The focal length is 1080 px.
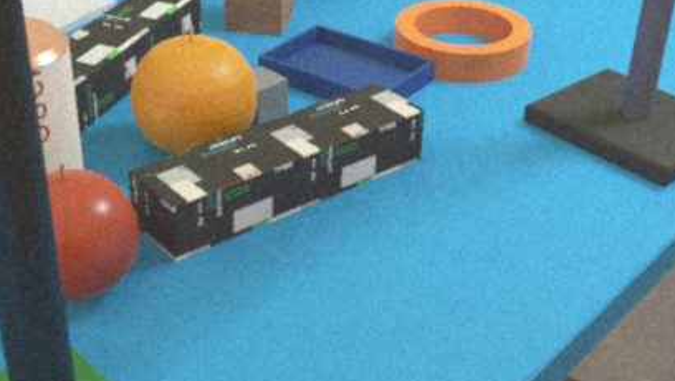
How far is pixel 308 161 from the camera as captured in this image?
643mm

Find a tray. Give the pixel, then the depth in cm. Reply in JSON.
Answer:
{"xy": [344, 63], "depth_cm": 82.7}

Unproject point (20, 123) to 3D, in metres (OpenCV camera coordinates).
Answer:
(-0.116, -0.025, 0.392)

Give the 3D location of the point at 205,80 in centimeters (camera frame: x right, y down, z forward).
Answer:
(-8.1, -6.7, 66.2)

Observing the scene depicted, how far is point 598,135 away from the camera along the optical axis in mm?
718

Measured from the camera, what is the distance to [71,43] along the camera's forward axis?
2.505 ft

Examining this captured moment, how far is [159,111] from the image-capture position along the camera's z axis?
0.665 m

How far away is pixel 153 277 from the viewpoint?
59.6cm

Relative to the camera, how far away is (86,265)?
0.540 m

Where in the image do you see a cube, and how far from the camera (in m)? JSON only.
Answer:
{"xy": [258, 4], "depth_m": 0.862}

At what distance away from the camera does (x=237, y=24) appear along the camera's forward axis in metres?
0.874

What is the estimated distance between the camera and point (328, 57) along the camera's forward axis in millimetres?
836
